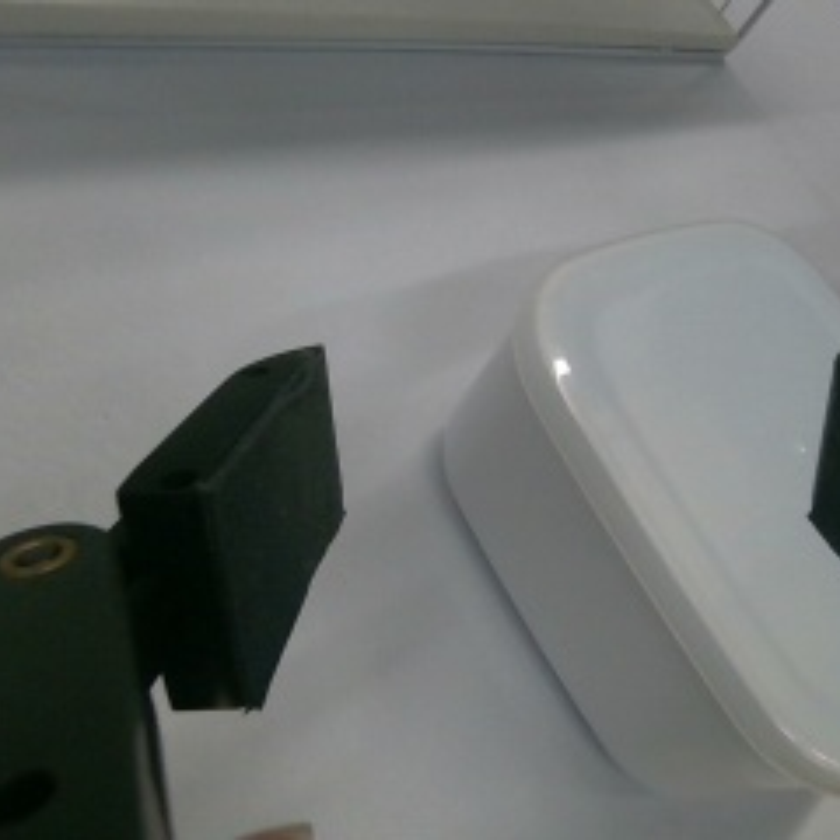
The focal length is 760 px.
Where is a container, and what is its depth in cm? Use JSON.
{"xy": [635, 428], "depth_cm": 15.1}
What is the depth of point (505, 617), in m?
0.190
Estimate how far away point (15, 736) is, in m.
0.052
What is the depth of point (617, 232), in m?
0.292
